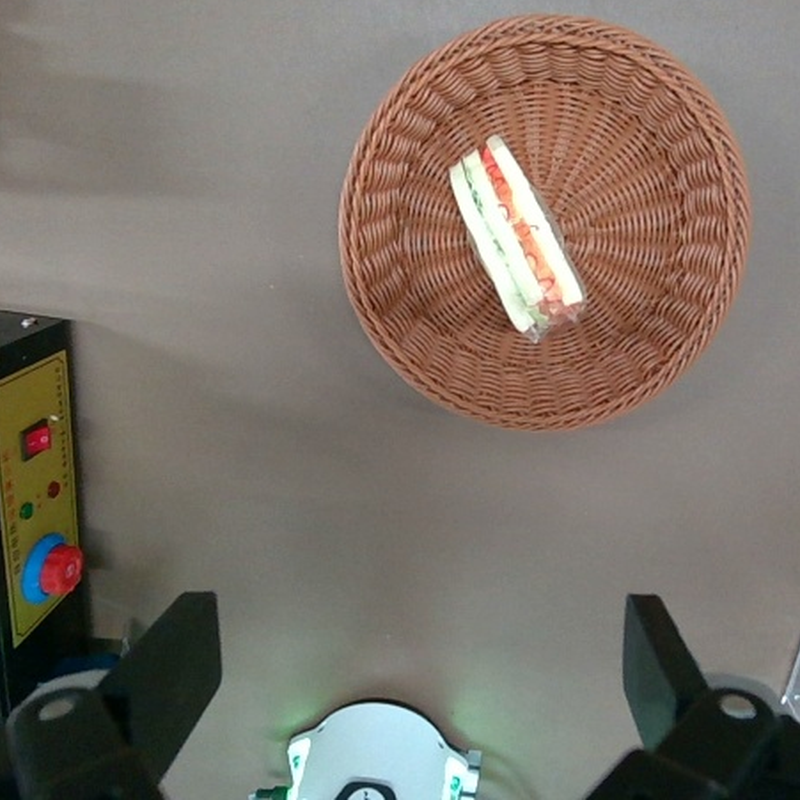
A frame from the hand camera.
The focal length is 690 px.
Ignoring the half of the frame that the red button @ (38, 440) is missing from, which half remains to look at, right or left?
left

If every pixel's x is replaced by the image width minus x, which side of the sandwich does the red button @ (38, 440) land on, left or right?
right

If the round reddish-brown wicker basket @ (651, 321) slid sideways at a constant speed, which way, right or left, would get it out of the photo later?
left

